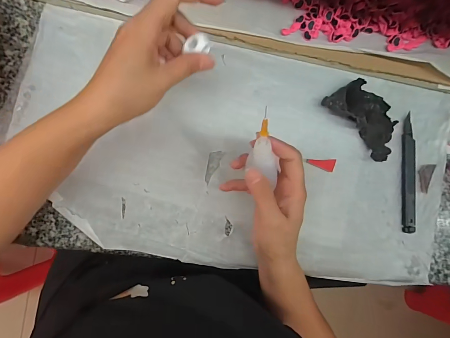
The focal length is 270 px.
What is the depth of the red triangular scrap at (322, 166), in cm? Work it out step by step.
Edge pixels: (305, 161), (336, 161)
True span across the view ≈ 3.7 cm
Span in pixels = 336 − 305 = 31 px
Depth = focal length × true span ÷ span in pixels = 270 × 3.7 ÷ 31 = 32.2 cm
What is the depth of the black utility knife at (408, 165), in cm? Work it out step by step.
Edge pixels: (408, 112), (408, 233)
True span across the view ≈ 15.2 cm
Span in pixels = 233 − 112 = 121 px
Depth = focal length × true span ÷ span in pixels = 270 × 15.2 ÷ 121 = 33.9 cm
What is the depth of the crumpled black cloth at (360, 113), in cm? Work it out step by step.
Edge pixels: (326, 96), (386, 160)
True span across the view ≈ 10.7 cm
Span in pixels = √((386 − 326)² + (160 − 96)²) = 88 px
Depth = focal length × true span ÷ span in pixels = 270 × 10.7 ÷ 88 = 32.8 cm
